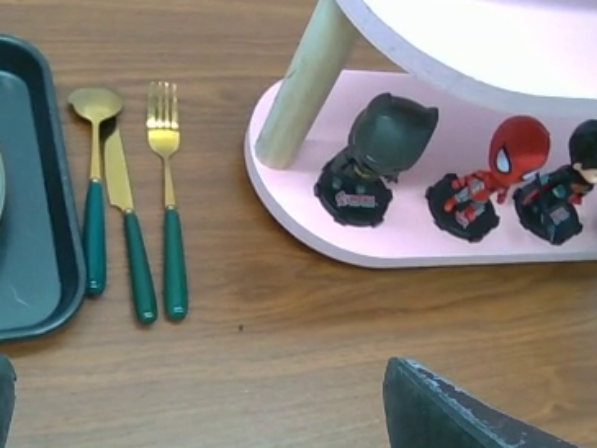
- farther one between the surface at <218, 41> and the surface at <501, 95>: The surface at <218, 41>
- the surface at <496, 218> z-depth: 50.1 cm
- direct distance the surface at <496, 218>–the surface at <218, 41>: 27.4 cm
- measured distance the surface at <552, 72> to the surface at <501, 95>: 3.4 cm
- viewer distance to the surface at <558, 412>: 46.6 cm
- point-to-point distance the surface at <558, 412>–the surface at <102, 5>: 48.1 cm
